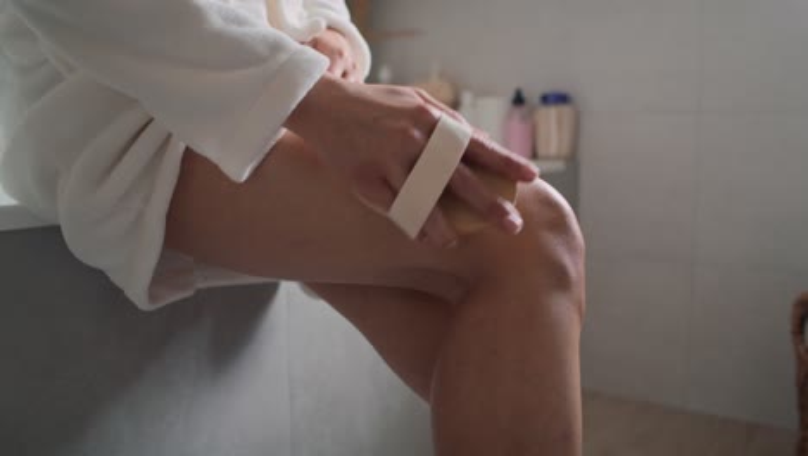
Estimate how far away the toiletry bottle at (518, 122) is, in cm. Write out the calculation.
Endpoints: (518, 87), (518, 154)
Physical span ≈ 17.1 cm
Span in pixels = 154 - 87 = 67 px
Focal length ≈ 630 px
Distance from the camera = focal length × physical span / span in pixels = 630 × 17.1 / 67 = 160.8 cm
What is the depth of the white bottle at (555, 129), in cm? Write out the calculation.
Endpoints: (555, 91), (555, 159)
Physical span ≈ 16.8 cm
Span in pixels = 159 - 91 = 68 px
Distance from the camera = focal length × physical span / span in pixels = 630 × 16.8 / 68 = 155.6 cm
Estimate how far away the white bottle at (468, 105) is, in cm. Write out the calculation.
Endpoints: (470, 90), (471, 125)
Physical span ≈ 9.3 cm
Span in pixels = √((471 - 470)² + (125 - 90)²) = 35 px
Distance from the camera = focal length × physical span / span in pixels = 630 × 9.3 / 35 = 167.4 cm
